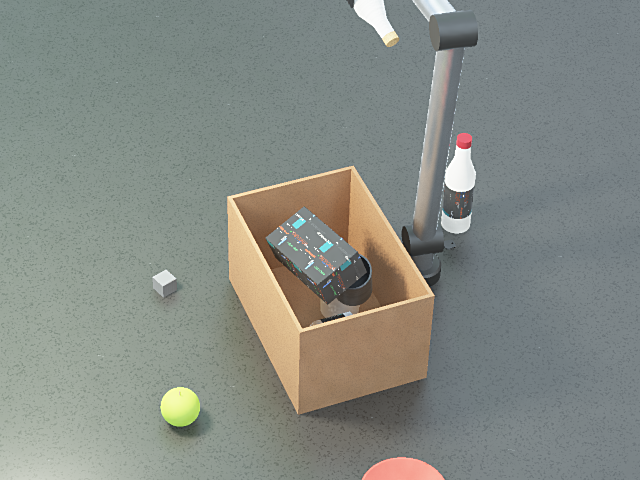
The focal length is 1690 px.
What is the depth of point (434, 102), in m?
3.012
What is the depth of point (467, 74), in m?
3.869
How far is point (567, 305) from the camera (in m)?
3.338
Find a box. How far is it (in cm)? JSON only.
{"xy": [316, 255], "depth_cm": 310.8}
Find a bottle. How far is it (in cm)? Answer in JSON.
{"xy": [459, 188], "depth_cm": 339.7}
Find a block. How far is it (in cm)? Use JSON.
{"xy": [164, 283], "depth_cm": 331.0}
